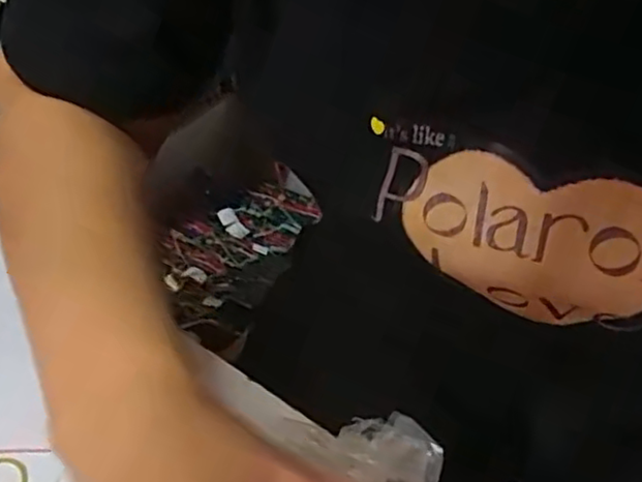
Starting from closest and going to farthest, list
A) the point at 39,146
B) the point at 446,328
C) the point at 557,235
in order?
the point at 557,235
the point at 39,146
the point at 446,328

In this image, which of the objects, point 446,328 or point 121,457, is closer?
point 121,457

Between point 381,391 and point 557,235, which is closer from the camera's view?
point 557,235

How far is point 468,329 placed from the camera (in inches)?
17.43

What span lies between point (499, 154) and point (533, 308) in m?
0.07

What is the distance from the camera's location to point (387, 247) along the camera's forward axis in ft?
1.55

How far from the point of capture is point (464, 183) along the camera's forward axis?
0.845ft

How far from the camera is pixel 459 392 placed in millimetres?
431

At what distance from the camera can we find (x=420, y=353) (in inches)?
17.81

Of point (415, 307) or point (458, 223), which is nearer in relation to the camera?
point (458, 223)

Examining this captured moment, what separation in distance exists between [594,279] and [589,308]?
0.050ft

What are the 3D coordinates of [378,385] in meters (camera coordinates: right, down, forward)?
(0.041, 0.100, 0.453)

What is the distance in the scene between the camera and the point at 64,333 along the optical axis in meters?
0.26

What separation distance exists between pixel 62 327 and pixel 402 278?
10.26 inches

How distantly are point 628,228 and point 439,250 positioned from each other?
0.240 ft

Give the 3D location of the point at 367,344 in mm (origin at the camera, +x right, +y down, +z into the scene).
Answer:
(34, 74, 464)

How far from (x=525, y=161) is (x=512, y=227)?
2.5 centimetres

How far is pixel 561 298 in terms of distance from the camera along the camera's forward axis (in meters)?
0.26

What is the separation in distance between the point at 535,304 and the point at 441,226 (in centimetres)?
5.3

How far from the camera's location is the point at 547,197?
0.24m

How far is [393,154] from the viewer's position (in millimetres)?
275

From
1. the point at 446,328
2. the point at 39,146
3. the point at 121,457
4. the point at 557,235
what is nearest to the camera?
the point at 121,457

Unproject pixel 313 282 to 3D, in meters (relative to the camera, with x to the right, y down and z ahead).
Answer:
(-0.004, 0.031, 0.477)
